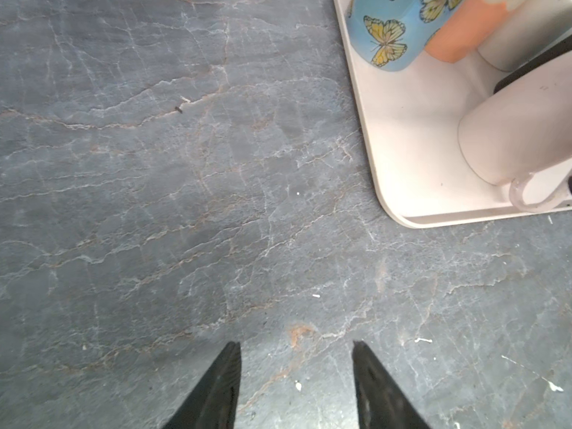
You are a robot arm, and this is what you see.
Input: From the camera's view, which side of the butterfly mug near (394, 16), right or left, is nearer to the gripper?
Output: left
Input: Facing the lens head-on, would the tray near (414, 102) be off to your right or left?
Output: left
Input: Of right or left, which half of the picture lacks the butterfly mug near (394, 16)?
Output: left
